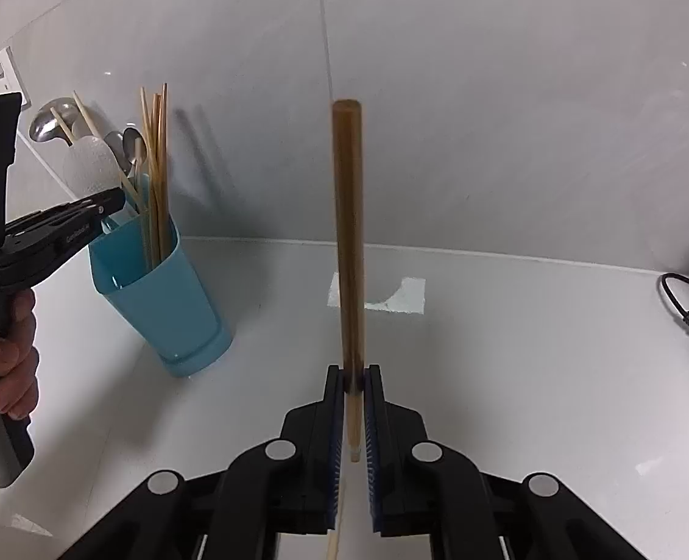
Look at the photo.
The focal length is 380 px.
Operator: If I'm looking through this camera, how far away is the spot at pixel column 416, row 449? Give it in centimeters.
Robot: About 7.9 centimeters from the camera.
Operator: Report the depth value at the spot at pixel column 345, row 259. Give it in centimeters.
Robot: Depth: 9.9 centimeters.
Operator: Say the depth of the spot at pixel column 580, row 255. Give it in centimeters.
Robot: Maybe 37.6 centimeters.
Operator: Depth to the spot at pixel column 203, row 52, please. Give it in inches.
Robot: 10.6 inches or so.
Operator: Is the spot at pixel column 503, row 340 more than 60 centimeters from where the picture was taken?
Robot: no
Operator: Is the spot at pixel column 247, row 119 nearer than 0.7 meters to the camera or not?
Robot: yes
